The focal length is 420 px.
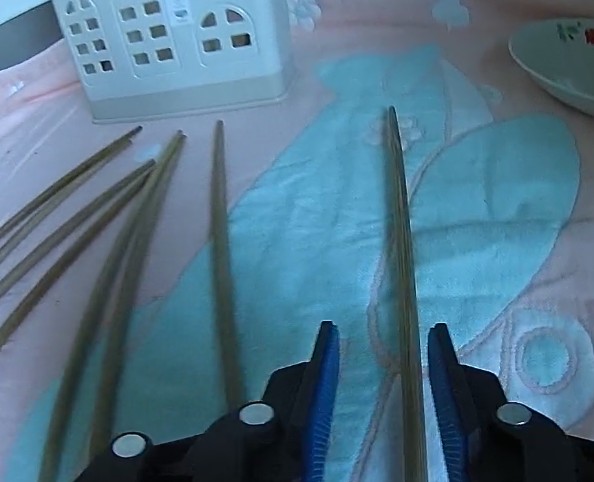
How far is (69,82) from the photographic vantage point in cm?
43.0

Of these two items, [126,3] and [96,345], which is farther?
[126,3]

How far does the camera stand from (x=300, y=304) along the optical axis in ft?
0.58

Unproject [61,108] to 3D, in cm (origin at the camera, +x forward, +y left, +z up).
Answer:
(40.2, 26.8, 14.0)

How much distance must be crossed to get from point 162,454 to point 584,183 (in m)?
0.23

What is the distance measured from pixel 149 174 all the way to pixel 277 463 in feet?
0.77

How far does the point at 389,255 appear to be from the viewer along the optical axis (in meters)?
0.18

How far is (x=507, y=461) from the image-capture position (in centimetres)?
6.1

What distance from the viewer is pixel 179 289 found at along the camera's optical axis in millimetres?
196

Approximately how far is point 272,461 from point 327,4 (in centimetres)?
40.1

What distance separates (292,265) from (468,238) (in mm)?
81

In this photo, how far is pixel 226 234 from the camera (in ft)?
0.70

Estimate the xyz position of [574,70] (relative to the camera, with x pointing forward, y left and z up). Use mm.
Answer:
(274, -224, 144)

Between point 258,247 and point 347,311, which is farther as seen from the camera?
point 258,247

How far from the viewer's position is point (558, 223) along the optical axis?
175 millimetres

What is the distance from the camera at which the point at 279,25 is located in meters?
0.28

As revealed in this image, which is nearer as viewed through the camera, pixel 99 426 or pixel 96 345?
pixel 99 426

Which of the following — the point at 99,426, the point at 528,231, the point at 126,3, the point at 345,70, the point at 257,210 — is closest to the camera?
the point at 99,426

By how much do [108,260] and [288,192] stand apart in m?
0.11

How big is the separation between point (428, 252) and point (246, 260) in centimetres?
8.4

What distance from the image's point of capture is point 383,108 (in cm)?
27.8

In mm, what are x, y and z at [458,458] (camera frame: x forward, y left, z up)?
(70, -29, -43)

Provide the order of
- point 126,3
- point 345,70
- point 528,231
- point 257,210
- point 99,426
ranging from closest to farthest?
point 99,426 < point 528,231 < point 257,210 < point 126,3 < point 345,70
